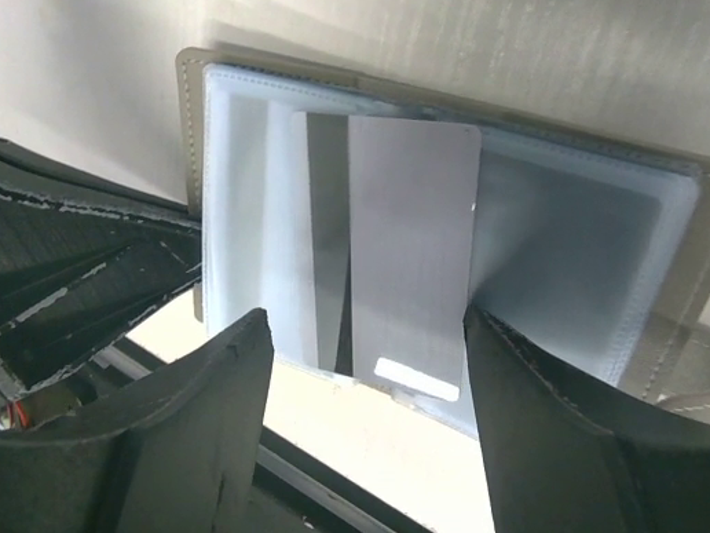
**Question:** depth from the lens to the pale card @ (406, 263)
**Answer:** Looks like 16.0 cm.

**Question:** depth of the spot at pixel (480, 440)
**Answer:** Looks like 12.9 cm.

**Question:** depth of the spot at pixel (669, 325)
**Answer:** Looks like 13.4 cm.

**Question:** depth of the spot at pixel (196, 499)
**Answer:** Looks like 8.7 cm.

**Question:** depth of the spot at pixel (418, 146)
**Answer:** Looks like 14.5 cm.

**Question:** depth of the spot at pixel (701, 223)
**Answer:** Looks like 12.2 cm.

